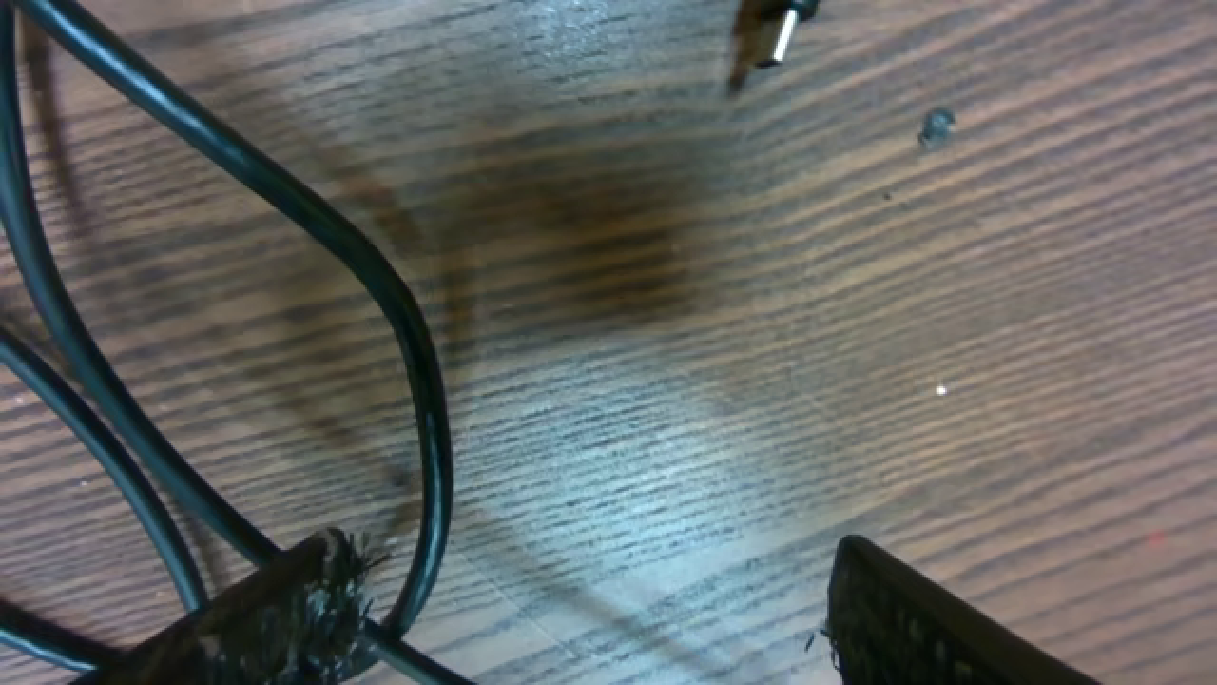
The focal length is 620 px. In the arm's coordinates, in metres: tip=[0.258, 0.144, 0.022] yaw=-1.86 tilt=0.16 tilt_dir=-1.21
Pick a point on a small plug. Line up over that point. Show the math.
Small plug: pixel (774, 31)
Spot straight below the gripper: (584, 467)
Gap right in the picture ≈ 0.032 m
Gap up in the picture ≈ 0.079 m
Picture right, in the arm's axes = (cos(yaw), sin(yaw)) = (cos(-1.86), sin(-1.86)) = (-0.285, -0.958)
Picture up, in the arm's axes = (-sin(yaw), cos(yaw)) = (0.958, -0.285)
Move = gap right · picture right + gap up · picture up = 0.032 · (-0.285, -0.958) + 0.079 · (0.958, -0.285) = (0.067, -0.053) m
New position = tip + move = (0.258, 0.144) + (0.067, -0.053) = (0.325, 0.091) m
Distance to move = √(0.067² + (-0.053)²) = 0.085 m
Lined up to begin with (within 0.02 m)? 0.085 ≥ 0.02, so no
